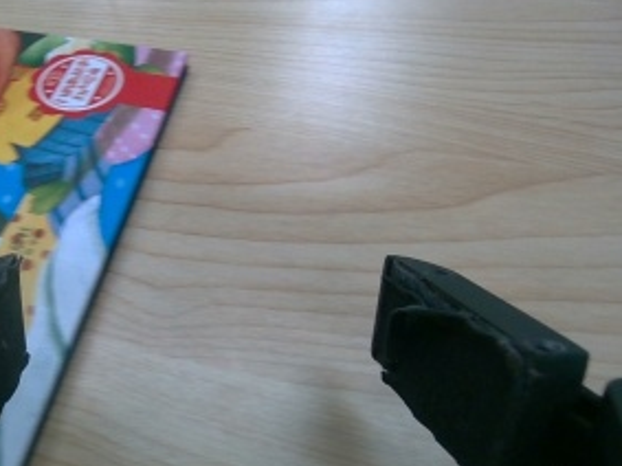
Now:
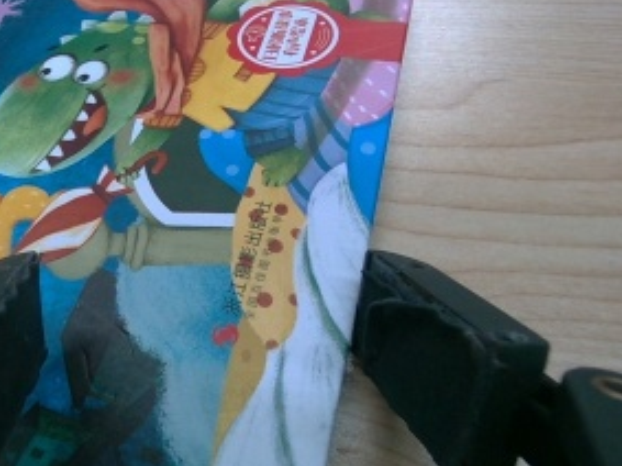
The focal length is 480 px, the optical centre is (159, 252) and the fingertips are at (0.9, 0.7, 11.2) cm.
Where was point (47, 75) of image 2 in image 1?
out of view
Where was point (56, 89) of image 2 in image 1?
out of view
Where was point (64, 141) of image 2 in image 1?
out of view
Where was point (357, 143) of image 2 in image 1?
[113, 178]
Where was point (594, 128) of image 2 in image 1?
[303, 172]
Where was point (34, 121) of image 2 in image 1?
out of view
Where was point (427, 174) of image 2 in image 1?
[172, 205]
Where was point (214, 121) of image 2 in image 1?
[1, 155]
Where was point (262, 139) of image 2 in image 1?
[38, 172]
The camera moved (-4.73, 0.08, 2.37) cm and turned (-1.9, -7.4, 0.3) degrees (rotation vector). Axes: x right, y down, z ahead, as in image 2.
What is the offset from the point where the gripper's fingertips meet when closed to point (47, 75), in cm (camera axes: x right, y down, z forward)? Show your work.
Match in image 1: out of view, so can't triangulate
Estimated depth ≈ 16.2 cm
Right of the camera = (x - centre x) × depth / focal length = (47 - 159) × 16.2 / 480 = -3.8 cm
Down from the camera = (y - centre y) × depth / focal length = (75 - 252) × 16.2 / 480 = -6.0 cm
Offset = (right, down, depth) - fingertips = (-3.8, -6.0, 16.2) - (0.9, 0.7, 11.2) = (-4.7, -6.7, 5.0) cm
Would the fingertips close on that exact spot? no
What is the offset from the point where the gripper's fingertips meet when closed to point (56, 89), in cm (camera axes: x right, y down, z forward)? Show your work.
Match in image 1: out of view, so can't triangulate
Estimated depth ≈ 15.8 cm
Right of the camera = (x - centre x) × depth / focal length = (56 - 159) × 15.8 / 480 = -3.4 cm
Down from the camera = (y - centre y) × depth / focal length = (89 - 252) × 15.8 / 480 = -5.4 cm
Offset = (right, down, depth) - fingertips = (-3.4, -5.4, 15.8) - (0.9, 0.7, 11.2) = (-4.3, -6.1, 4.6) cm
Would the fingertips close on that exact spot? no
